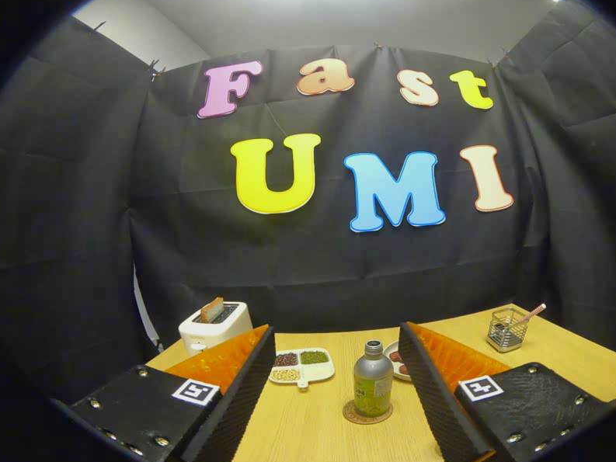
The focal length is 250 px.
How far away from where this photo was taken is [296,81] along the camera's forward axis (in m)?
0.857

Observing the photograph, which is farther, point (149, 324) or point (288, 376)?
point (149, 324)

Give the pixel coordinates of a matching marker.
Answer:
[481,387]

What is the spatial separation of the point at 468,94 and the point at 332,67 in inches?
24.77

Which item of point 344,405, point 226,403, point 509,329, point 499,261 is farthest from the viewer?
point 499,261

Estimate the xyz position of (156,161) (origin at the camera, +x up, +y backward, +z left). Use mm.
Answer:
(301, -832, 598)

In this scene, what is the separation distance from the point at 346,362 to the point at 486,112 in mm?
1240

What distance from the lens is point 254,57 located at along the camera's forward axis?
86.6 centimetres

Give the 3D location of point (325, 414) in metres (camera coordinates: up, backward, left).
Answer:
(-0.382, -0.345, -0.019)

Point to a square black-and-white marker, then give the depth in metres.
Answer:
[196,391], 0.066 metres

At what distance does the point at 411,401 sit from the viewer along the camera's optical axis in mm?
346

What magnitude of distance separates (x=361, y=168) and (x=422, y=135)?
301mm

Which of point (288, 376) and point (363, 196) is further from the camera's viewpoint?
point (363, 196)

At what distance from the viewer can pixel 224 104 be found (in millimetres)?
856

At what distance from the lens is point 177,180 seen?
2.713ft

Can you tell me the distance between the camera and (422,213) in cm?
80.8

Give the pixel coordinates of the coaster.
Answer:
(362, 419)

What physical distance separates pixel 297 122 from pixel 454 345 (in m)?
0.918

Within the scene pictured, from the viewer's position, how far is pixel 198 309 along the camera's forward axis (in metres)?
0.816

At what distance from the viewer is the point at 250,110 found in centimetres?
85.1
